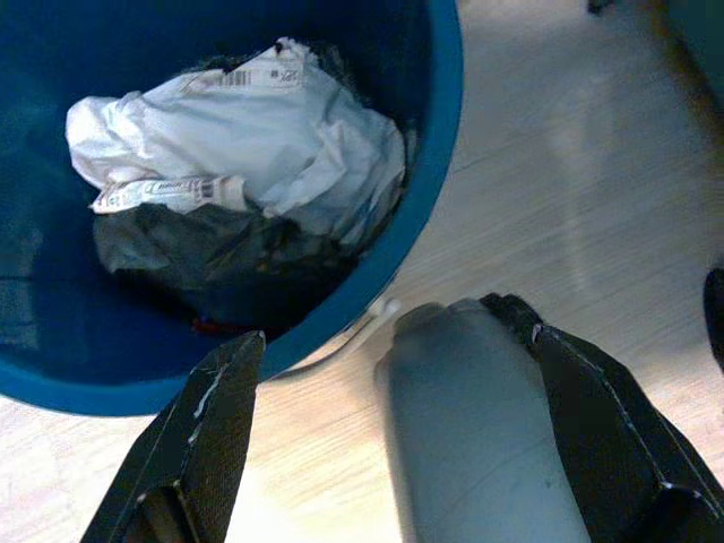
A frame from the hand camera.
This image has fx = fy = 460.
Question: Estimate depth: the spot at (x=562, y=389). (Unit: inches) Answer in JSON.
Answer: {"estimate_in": 3.8}

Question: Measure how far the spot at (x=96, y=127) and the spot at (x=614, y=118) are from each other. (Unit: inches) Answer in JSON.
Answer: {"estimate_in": 19.8}

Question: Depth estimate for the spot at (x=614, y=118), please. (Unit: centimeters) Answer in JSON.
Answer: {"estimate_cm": 49.5}

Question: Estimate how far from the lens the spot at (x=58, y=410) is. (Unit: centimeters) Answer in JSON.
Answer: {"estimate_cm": 19.4}

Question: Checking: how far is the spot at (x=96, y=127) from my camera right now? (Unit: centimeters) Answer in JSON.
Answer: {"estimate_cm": 34.8}

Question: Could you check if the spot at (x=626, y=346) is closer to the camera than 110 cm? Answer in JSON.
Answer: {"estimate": true}

